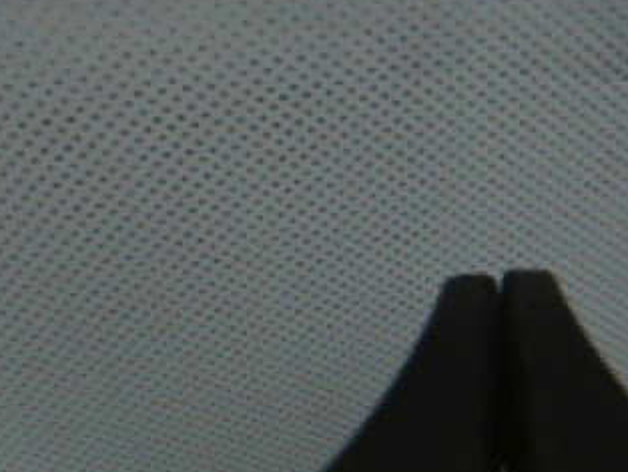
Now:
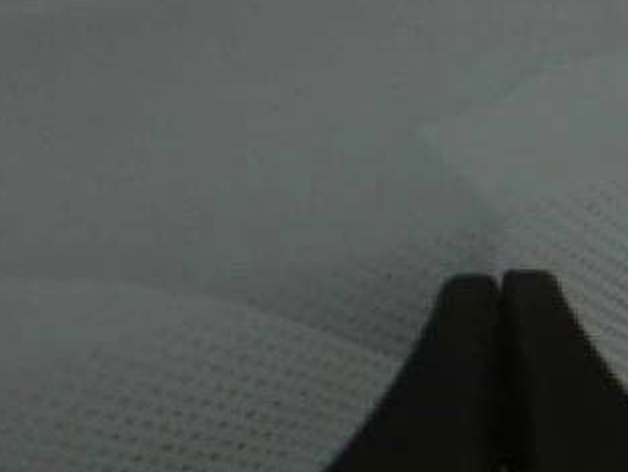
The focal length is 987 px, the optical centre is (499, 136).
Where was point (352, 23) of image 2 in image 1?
out of view
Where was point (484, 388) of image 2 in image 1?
on the gripper
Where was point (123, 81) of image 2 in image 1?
out of view
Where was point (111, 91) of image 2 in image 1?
out of view
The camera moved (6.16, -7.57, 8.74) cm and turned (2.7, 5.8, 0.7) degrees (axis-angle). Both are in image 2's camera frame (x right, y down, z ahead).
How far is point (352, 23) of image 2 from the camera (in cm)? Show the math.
In image 1: out of view, so can't triangulate
Estimated depth ~ 9.9 cm
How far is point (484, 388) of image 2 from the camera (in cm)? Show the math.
In image 1: it moves with the camera, so can't triangulate
Estimated depth ~ 9.1 cm
